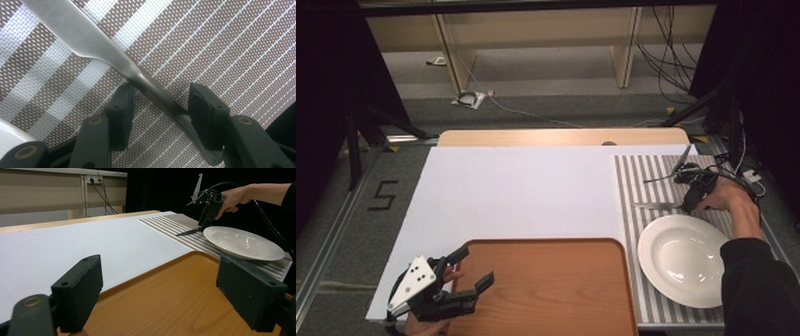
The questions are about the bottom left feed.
The knife at (188, 232) lies at a distance from the plate at (245, 241) of about 18 centimeters.
Ranking the knife at (188, 232) and the tray at (167, 302) by depth, the farther comes out as the knife.
Point (270, 192) lies at a distance from the tray at (167, 302) of about 43 centimeters.
Of the pair point (111, 321) and the plate at (245, 241), the one farther out is the plate at (245, 241).
Point (241, 324) lies at roughly 23 centimeters from the camera.
